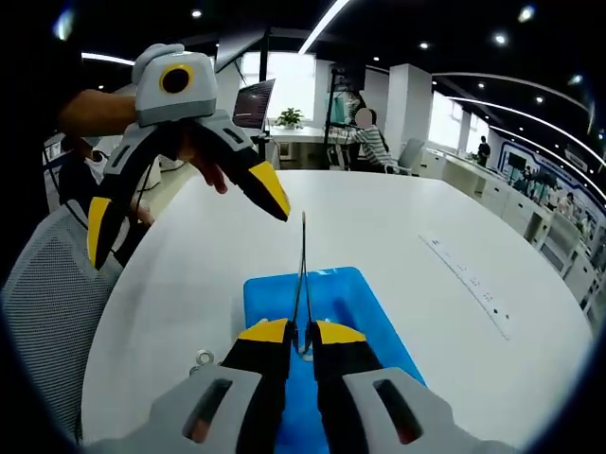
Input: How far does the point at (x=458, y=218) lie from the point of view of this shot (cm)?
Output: Roughly 48.4 centimeters.
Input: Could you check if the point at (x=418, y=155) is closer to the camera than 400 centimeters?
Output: Yes
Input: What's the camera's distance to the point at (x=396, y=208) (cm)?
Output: Approximately 48.8 centimeters.
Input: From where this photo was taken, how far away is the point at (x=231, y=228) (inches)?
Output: Depth: 14.1 inches.
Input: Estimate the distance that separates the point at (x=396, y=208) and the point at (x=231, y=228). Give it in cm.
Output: My estimate is 40.4 centimeters.
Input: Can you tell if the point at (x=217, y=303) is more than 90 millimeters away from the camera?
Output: Yes
